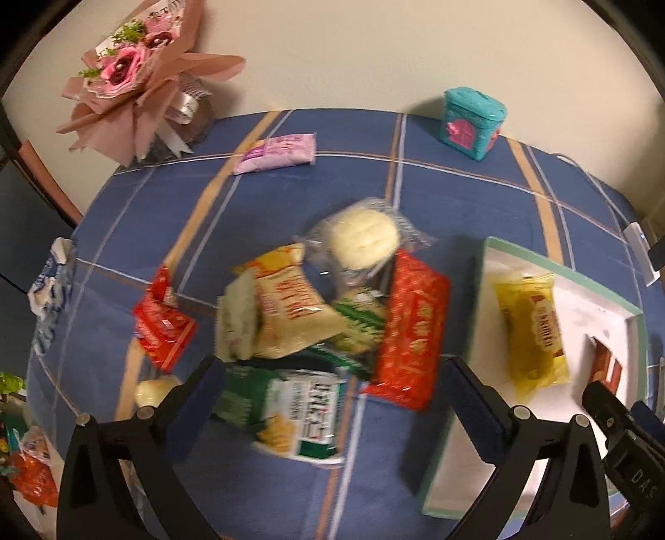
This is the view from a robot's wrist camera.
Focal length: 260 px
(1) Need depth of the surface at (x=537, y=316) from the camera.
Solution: About 14.4 cm from the camera.
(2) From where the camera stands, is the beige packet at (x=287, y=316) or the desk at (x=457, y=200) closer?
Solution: That would be the beige packet.
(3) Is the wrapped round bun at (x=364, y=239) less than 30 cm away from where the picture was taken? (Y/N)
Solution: Y
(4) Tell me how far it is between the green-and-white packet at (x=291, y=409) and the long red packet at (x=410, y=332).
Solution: Around 10.0 cm.
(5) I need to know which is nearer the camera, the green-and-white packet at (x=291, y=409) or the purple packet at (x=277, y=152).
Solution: It looks like the green-and-white packet is nearer.
